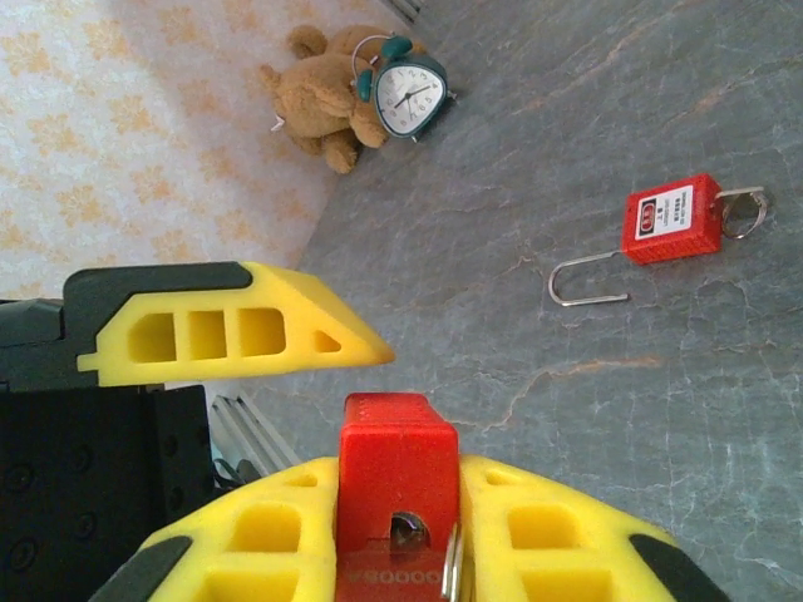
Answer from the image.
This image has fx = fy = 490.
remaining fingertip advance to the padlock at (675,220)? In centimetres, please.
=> Looks like 18.1 cm.
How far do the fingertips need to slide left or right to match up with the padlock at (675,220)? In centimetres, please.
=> Best guess: 14.2 cm to the right.
